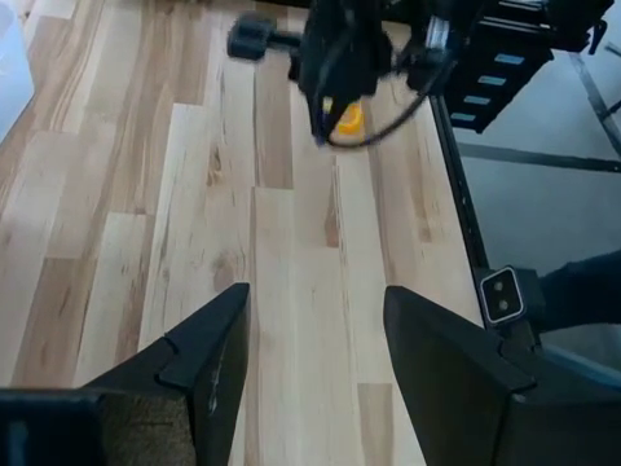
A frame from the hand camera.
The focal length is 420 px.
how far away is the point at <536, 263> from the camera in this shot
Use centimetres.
157.8cm
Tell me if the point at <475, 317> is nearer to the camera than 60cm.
Yes
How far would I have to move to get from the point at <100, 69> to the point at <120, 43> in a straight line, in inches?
1.9in
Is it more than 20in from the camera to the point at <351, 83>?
No
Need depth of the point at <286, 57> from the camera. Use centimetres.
52.9cm
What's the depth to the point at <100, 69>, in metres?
0.451m
